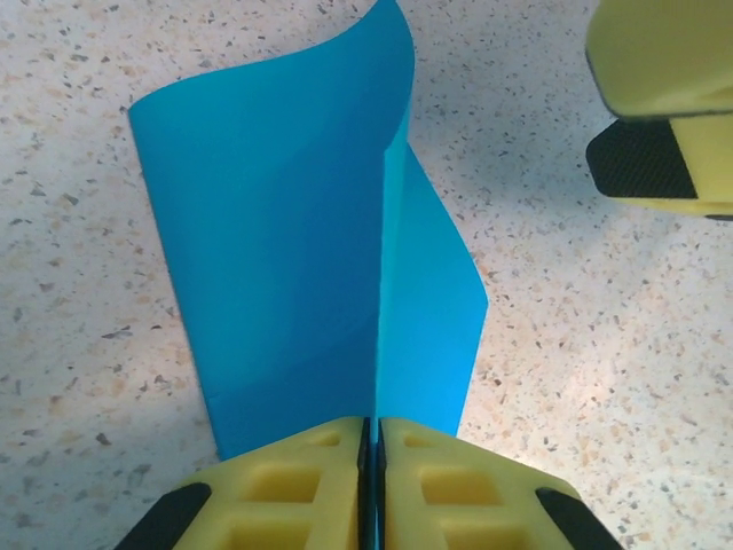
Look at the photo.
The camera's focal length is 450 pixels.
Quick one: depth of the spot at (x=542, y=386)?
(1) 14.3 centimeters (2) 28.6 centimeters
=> (1) 14.3 centimeters
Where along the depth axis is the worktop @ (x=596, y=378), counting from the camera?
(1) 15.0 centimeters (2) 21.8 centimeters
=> (1) 15.0 centimeters
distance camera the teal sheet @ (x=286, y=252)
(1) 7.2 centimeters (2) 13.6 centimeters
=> (2) 13.6 centimeters
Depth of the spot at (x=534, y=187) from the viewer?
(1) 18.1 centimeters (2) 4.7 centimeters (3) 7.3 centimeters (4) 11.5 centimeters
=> (1) 18.1 centimeters
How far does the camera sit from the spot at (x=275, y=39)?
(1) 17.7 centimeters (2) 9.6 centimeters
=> (1) 17.7 centimeters
